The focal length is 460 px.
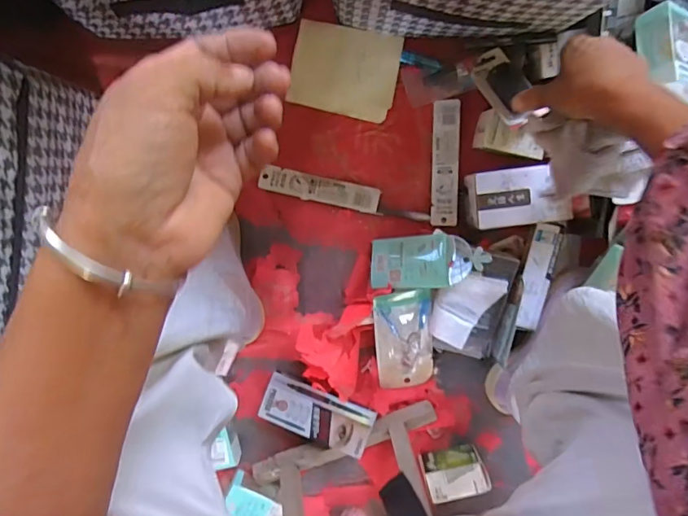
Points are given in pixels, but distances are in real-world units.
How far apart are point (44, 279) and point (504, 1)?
1.576 feet

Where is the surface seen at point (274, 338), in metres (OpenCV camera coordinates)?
(-0.104, 0.122, 0.697)

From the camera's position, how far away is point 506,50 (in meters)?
0.59

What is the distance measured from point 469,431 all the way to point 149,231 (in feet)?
2.13

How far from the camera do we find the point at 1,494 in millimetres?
178

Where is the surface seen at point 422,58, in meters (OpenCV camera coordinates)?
(0.104, -0.264, 0.615)

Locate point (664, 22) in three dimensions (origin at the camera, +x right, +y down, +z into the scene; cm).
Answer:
(35.4, -26.0, 51.4)

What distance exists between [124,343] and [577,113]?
15.80 inches

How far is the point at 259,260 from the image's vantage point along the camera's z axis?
672 millimetres

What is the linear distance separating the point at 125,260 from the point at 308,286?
502 millimetres

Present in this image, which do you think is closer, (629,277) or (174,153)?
(174,153)

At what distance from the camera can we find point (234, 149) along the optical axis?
0.788 feet

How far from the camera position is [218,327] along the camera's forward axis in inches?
17.36

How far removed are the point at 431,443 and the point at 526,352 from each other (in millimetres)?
207

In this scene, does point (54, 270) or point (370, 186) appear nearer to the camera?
point (54, 270)

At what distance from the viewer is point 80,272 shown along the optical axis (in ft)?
0.57

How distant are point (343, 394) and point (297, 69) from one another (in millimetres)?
459

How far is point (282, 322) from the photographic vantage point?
68.8 centimetres

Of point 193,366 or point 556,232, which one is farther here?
point 556,232

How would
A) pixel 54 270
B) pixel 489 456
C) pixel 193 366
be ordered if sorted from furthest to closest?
pixel 489 456
pixel 193 366
pixel 54 270

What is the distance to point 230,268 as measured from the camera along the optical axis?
1.965ft

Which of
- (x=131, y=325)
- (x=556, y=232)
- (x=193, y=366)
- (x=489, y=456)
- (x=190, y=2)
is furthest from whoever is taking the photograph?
(x=489, y=456)

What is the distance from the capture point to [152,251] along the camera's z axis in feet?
0.61
